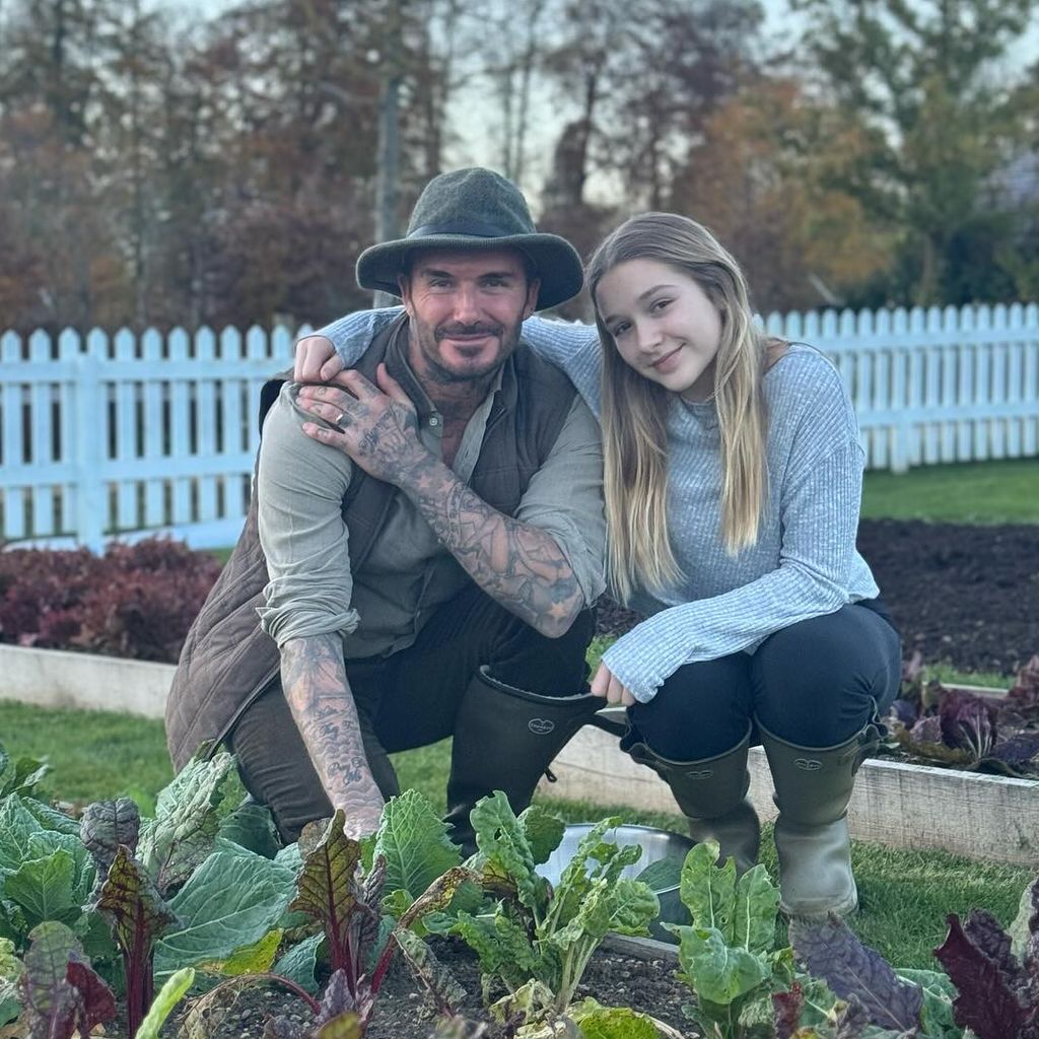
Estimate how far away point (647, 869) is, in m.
3.277
